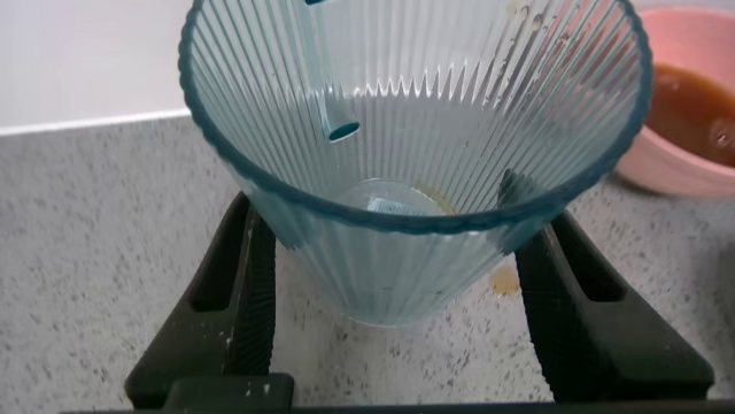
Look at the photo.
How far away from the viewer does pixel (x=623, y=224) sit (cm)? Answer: 27.1 cm, roughly.
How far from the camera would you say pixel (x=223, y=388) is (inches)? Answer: It's about 2.4 in away.
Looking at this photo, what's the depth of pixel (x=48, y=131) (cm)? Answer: 33.1 cm or so.
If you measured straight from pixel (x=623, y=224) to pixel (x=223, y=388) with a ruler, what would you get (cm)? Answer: Just about 30.2 cm.
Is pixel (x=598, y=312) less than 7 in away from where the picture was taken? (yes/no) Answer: yes
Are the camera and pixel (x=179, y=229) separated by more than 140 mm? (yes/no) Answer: yes
